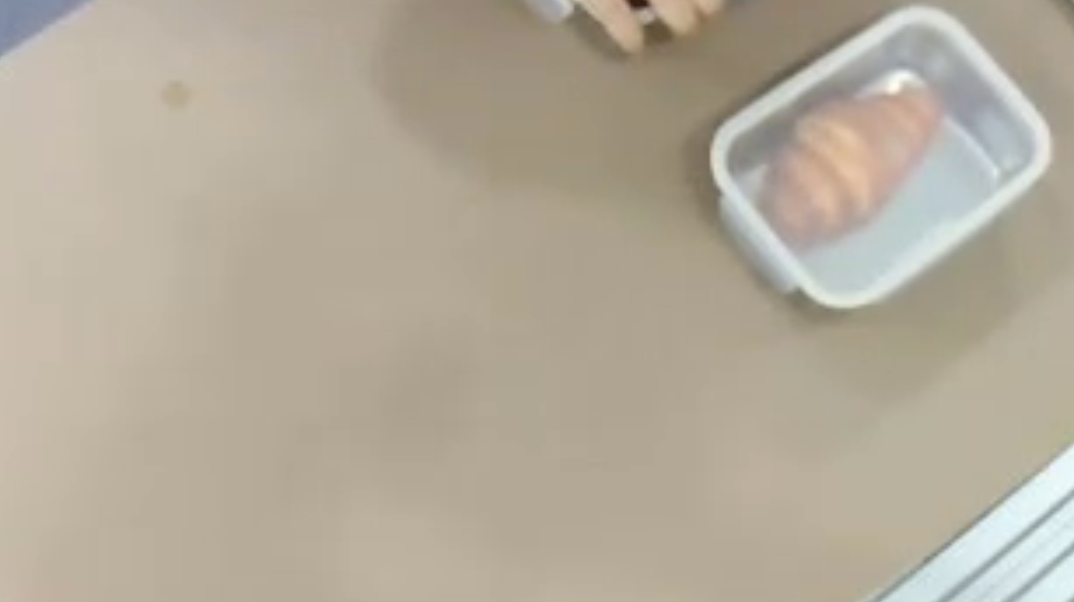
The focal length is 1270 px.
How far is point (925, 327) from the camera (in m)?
0.759
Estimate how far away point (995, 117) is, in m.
0.753
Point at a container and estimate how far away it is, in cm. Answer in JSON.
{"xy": [988, 152], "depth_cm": 78.0}
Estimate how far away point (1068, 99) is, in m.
0.808
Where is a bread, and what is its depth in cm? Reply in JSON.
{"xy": [848, 152], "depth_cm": 73.5}
